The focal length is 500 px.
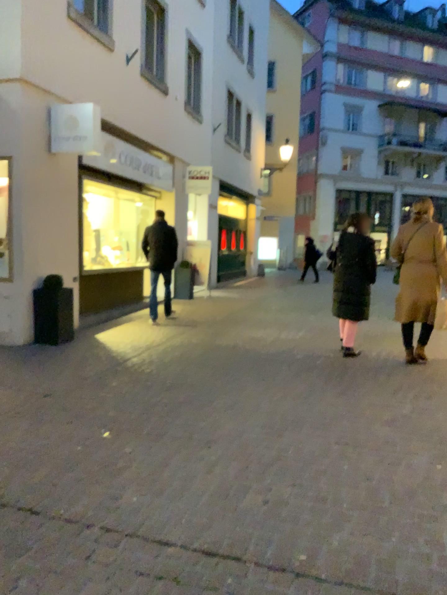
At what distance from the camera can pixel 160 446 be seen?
3.14m

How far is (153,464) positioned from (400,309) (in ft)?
9.82

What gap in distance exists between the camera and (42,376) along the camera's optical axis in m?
4.89

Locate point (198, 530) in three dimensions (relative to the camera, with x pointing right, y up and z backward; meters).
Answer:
(-0.11, -1.07, -2.21)

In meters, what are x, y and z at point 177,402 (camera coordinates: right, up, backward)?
(-0.37, -0.90, -4.02)

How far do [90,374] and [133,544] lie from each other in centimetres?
296

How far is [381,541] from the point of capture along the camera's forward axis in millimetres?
2068

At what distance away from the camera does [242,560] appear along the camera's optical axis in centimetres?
199

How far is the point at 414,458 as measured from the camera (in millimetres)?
2854

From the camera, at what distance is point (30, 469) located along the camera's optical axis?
2.88 metres

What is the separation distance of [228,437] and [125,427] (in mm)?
747

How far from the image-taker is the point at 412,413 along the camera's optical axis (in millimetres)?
3576

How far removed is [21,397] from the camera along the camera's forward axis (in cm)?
425

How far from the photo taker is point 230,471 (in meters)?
2.77

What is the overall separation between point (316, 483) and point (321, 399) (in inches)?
56.4

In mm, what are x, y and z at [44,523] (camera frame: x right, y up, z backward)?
(-830, -1082, -2314)
